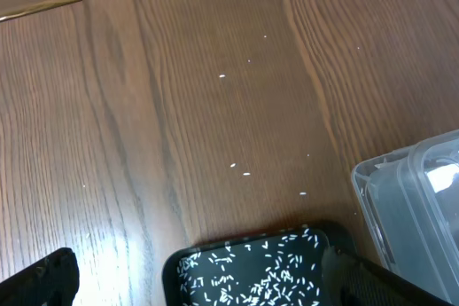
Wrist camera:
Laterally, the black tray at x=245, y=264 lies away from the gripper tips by 5.3 cm to the right.
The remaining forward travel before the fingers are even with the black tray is 15.9 cm.
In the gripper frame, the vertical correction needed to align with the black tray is 16.6 cm down.
